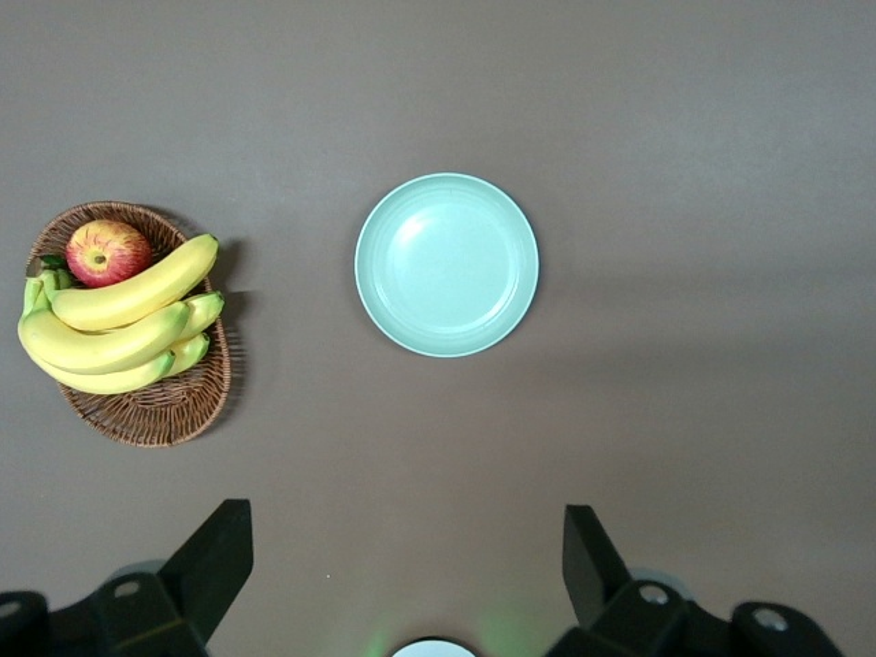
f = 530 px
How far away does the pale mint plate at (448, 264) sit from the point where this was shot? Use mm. around 591 millimetres
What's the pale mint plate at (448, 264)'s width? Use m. around 0.200 metres
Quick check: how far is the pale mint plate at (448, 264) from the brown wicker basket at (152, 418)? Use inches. around 15.5 inches
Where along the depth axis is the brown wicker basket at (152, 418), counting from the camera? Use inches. around 24.6 inches
